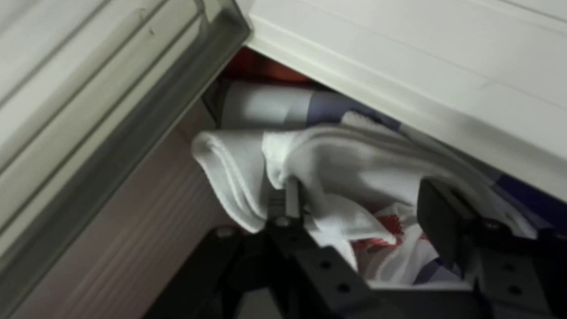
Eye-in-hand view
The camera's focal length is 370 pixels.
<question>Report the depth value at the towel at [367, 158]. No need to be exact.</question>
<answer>0.16 metres, roughly.</answer>
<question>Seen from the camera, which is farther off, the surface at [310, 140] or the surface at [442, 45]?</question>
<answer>I'd go with the surface at [310, 140].</answer>
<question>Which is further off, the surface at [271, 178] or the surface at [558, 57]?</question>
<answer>The surface at [271, 178] is the farther one.</answer>
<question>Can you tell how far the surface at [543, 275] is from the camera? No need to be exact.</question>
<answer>Approximately 0.11 metres.</answer>
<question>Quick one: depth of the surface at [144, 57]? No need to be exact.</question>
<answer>Estimated at 0.12 metres.</answer>
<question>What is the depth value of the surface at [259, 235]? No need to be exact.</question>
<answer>The camera is 0.13 metres from the surface at [259, 235].</answer>
